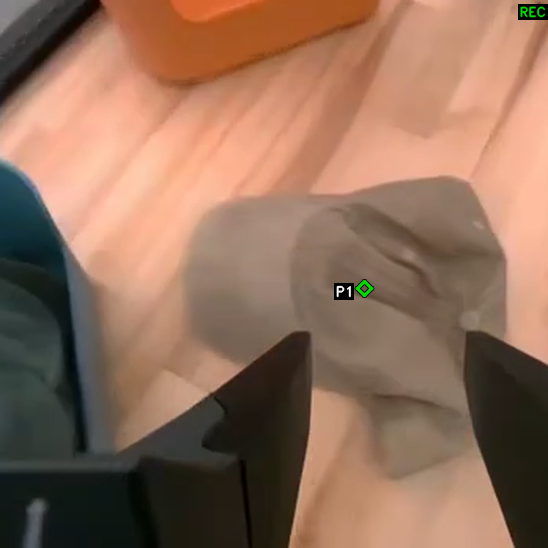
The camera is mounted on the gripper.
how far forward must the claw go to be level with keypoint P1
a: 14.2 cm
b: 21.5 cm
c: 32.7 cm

b

